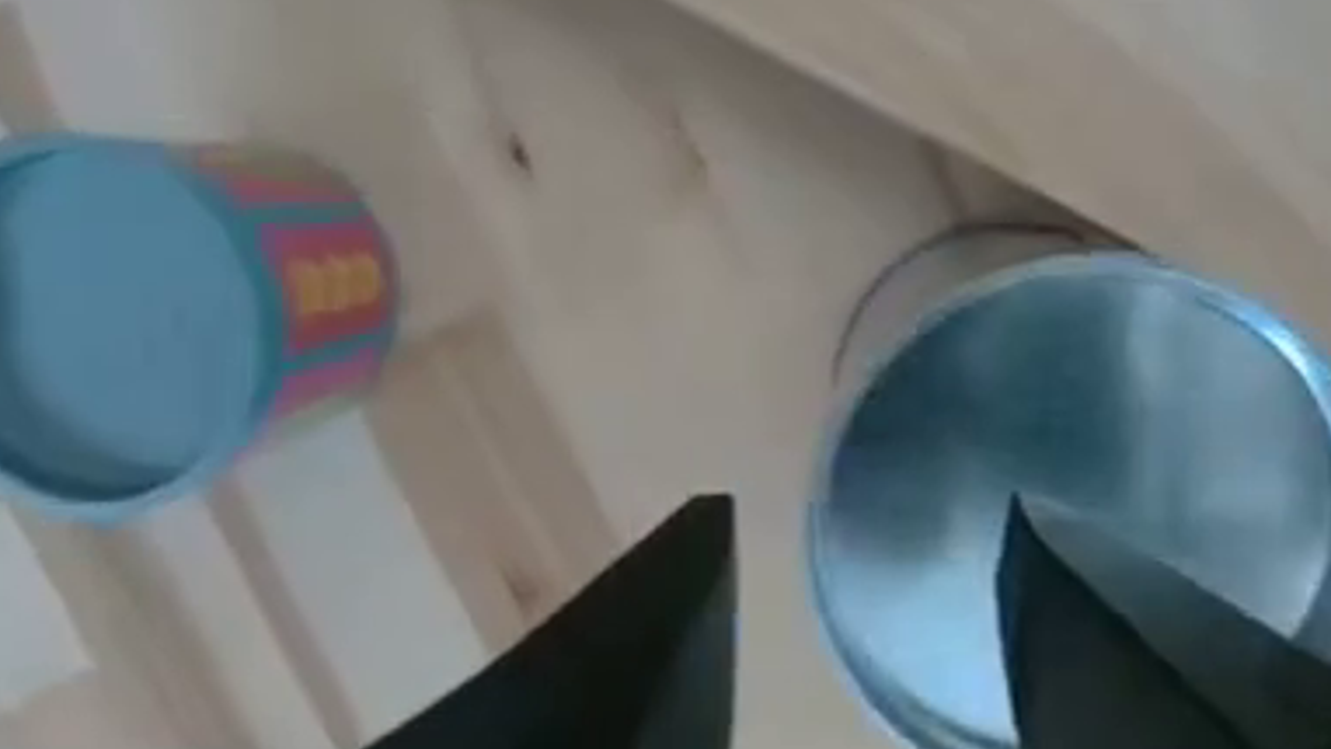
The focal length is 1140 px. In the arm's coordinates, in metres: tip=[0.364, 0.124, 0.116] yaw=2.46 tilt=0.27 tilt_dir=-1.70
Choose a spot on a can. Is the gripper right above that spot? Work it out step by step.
Can: at (148, 283)
Going straight down, the gripper lands at: (898, 365)
Offset right in the picture ≈ -0.122 m
Offset up in the picture ≈ 0.018 m
Picture right, in the arm's axes = (cos(yaw), sin(yaw)) = (cos(2.46), sin(2.46)) = (-0.777, 0.630)
Picture up, in the arm's axes = (-sin(yaw), cos(yaw)) = (-0.630, -0.777)
Move = offset right × picture right + offset up × picture up = -0.122 × (-0.777, 0.630) + 0.018 × (-0.630, -0.777) = (0.083, -0.091) m
Goal = tip + move = (0.364, 0.124) + (0.083, -0.091) = (0.447, 0.033) m
Length of the move = √(0.083² + (-0.091)²) = 0.123 m
Lined up (within 0.02 m)? 0.123 ≥ 0.02, so no
